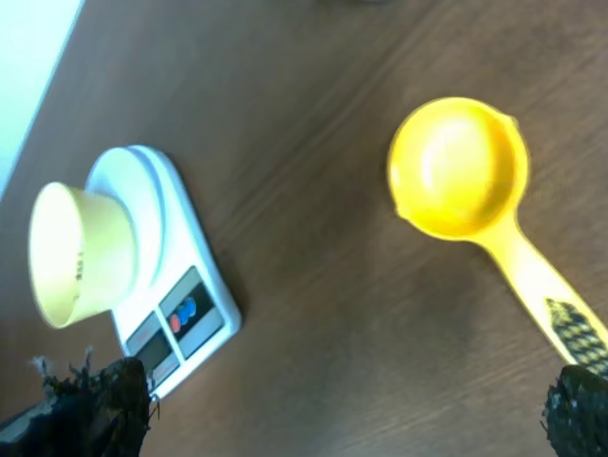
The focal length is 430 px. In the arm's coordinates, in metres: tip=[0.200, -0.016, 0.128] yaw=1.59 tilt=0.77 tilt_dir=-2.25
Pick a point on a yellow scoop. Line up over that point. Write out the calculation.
Yellow scoop: pixel (458, 149)
Going straight down, the gripper lands at: (525, 307)
Error right in the picture ~ -0.027 m
Error up in the picture ~ 0.077 m
Picture right, in the arm's axes = (cos(yaw), sin(yaw)) = (cos(1.59), sin(1.59)) = (-0.019, 1.000)
Picture up, in the arm's axes = (-sin(yaw), cos(yaw)) = (-1.000, -0.019)
Move = error right * picture right + error up * picture up = -0.027 * (-0.019, 1.000) + 0.077 * (-1.000, -0.019) = (-0.076, -0.028) m
Goal = tip + move = (0.200, -0.016) + (-0.076, -0.028) = (0.124, -0.044) m
Distance to move = sqrt((-0.076)**2 + (-0.028)**2) = 0.081 m
Lined up before the move (within 0.02 m)? 0.081 >= 0.02, so no
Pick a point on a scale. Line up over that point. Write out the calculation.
Scale: pixel (177, 318)
Going straight down, the gripper lands at: (525, 307)
Error right in the picture ~ -0.274 m
Error up in the picture ~ -0.034 m
Picture right, in the arm's axes = (cos(yaw), sin(yaw)) = (cos(1.59), sin(1.59)) = (-0.019, 1.000)
Picture up, in the arm's axes = (-sin(yaw), cos(yaw)) = (-1.000, -0.019)
Move = error right * picture right + error up * picture up = -0.274 * (-0.019, 1.000) + (-0.034) * (-1.000, -0.019) = (0.039, -0.273) m
Goal = tip + move = (0.200, -0.016) + (0.039, -0.273) = (0.239, -0.289) m
Distance to move = sqrt(0.039**2 + (-0.273)**2) = 0.276 m
Lined up before the move (within 0.02 m)? 0.276 >= 0.02, so no
